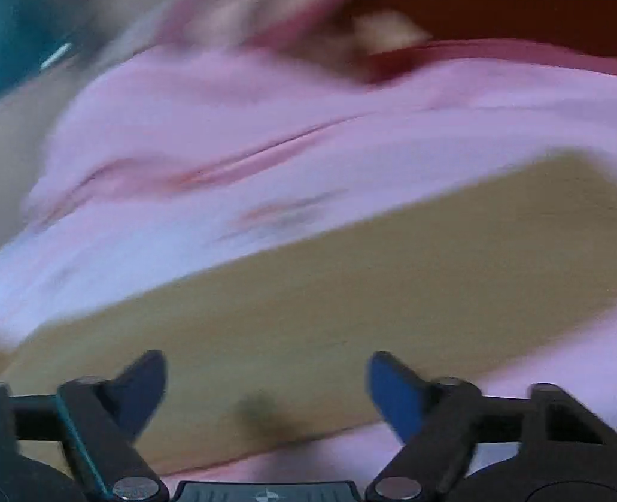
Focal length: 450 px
Prompt: Identify the one closer to the camera: the surface at (26, 11) or the surface at (543, 31).
Response: The surface at (543, 31)

Prompt: Identify the one closer to the camera: the surface at (262, 230) or the surface at (108, 169).
Response: The surface at (262, 230)

Prompt: How far away does the surface at (240, 67) sit from the point where this was shot?
Response: Approx. 0.558 m

Prompt: Depth of the surface at (94, 108) from the viewer?
Response: Approx. 0.577 m

Prompt: For this image, determine the depth of the surface at (207, 32).
Response: Approx. 0.570 m

